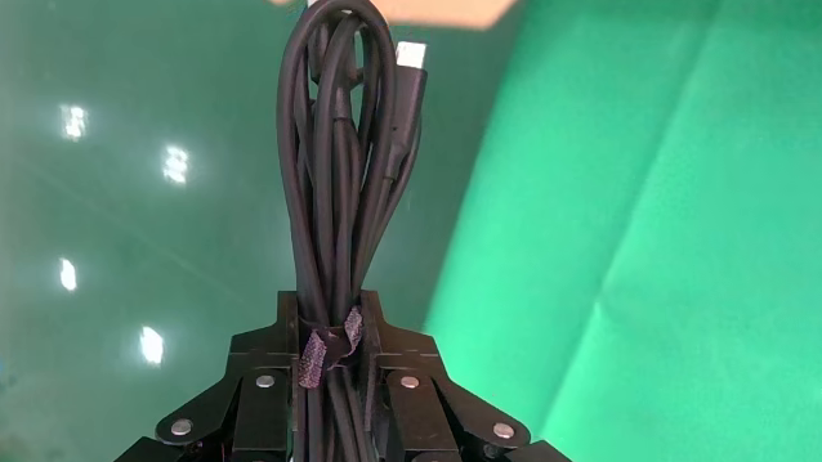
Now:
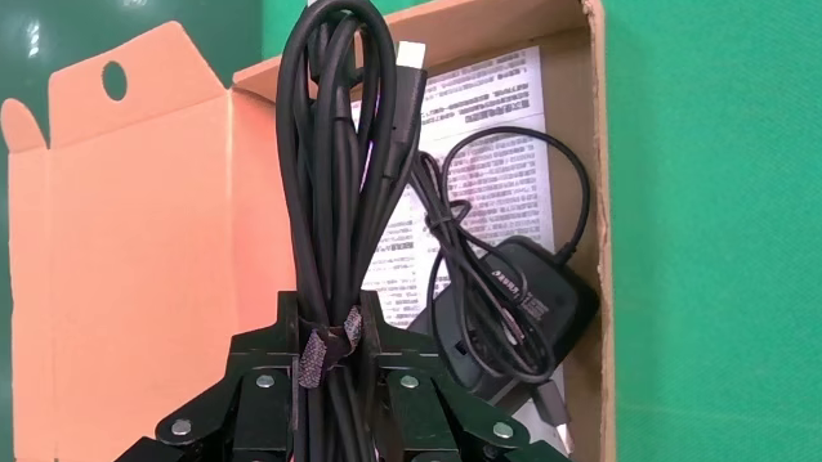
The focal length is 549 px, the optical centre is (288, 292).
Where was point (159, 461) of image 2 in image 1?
on the gripper
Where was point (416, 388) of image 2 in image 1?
on the gripper
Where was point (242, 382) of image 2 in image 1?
on the gripper
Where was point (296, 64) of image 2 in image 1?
moved
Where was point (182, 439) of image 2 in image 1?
on the gripper
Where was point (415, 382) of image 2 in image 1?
on the gripper
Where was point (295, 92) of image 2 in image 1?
moved
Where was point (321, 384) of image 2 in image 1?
moved
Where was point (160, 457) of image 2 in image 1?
on the gripper
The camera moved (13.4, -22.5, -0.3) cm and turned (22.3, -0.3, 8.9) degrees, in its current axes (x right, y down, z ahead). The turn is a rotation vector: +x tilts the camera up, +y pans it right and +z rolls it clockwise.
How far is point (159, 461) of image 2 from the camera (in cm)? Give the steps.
Match in image 1: it moves with the camera, so can't triangulate
Depth by eye ≈ 9.8 cm
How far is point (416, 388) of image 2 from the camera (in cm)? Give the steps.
Match in image 1: it moves with the camera, so can't triangulate
Depth by eye ≈ 11.7 cm
